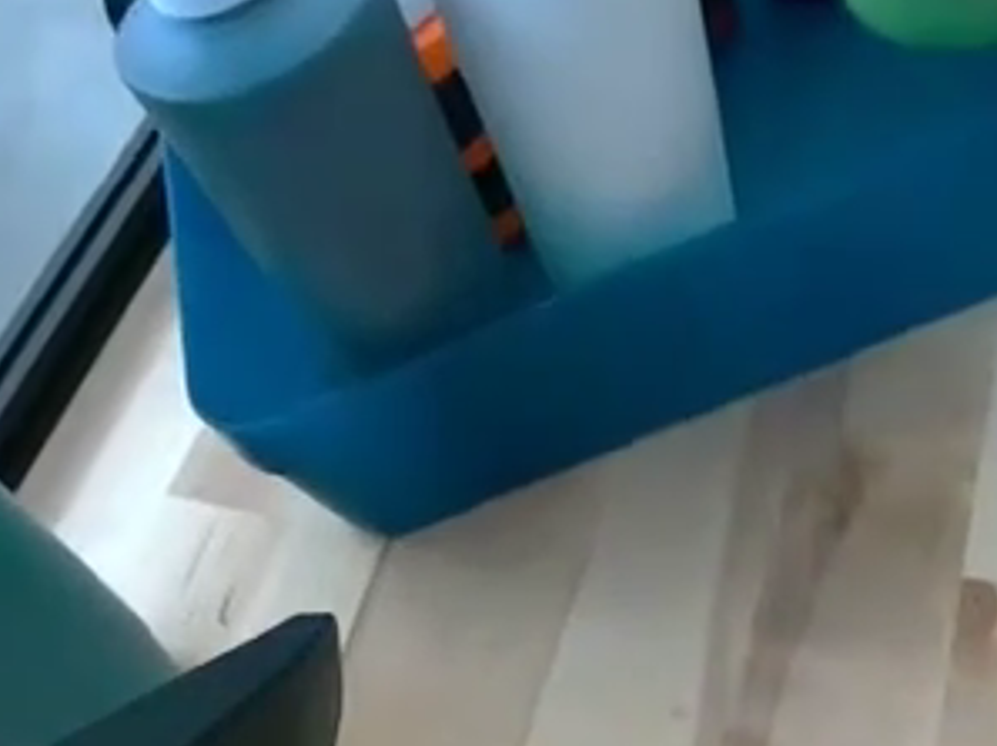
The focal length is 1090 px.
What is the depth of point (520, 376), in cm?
24.2
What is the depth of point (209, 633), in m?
0.286
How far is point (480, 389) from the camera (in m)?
0.242
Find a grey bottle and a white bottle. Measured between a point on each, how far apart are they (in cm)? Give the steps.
Grey bottle: pixel (296, 132), depth ≈ 18.5 cm
White bottle: pixel (563, 31), depth ≈ 19.2 cm
Difference in the image plane ≈ 5.0 cm
Depth difference = 19.2 − 18.5 = 0.7 cm
Total distance = √(difference in the image plane² + depth difference²) = √(5.0² + 0.7²) = 5.0 cm
